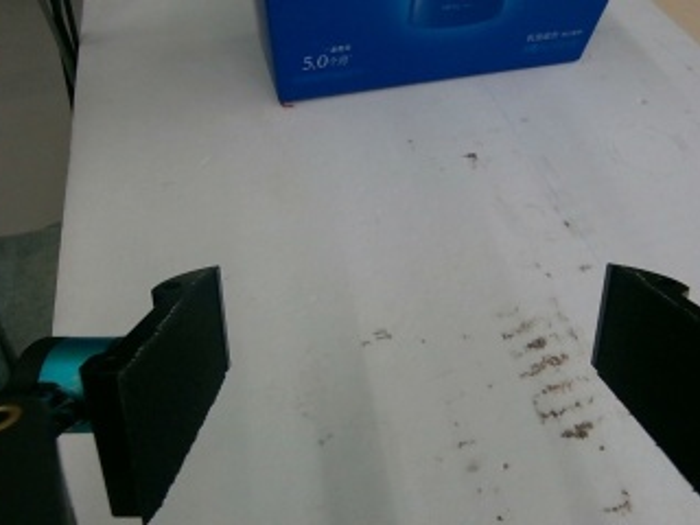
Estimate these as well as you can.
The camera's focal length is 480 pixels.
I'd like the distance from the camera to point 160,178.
Approx. 30.3 cm
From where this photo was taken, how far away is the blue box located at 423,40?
Approx. 32.7 cm
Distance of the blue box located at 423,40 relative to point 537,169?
Approx. 11.9 cm
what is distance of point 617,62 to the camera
Approx. 38.2 cm
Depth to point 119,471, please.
Approx. 6.6 cm
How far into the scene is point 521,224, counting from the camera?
Approx. 28.7 cm
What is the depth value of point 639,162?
Approx. 31.9 cm
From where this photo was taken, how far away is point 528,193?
Approx. 30.1 cm
